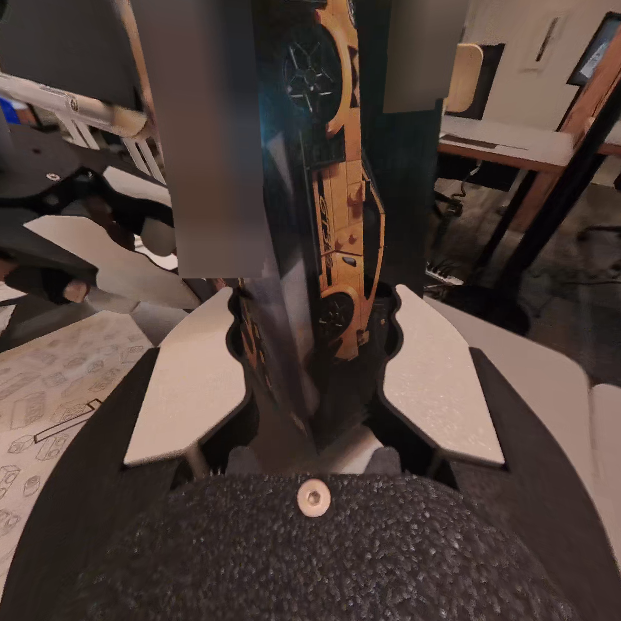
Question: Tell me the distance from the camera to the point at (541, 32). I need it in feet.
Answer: 13.8 ft

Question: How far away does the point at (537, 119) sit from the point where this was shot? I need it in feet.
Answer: 15.6 ft

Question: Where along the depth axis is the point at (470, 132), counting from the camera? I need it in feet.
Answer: 4.2 ft

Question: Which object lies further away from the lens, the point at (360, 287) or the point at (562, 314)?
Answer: The point at (562, 314)

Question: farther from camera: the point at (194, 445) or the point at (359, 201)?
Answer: The point at (359, 201)

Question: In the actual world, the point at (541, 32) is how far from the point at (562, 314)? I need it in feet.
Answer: 18.8 ft

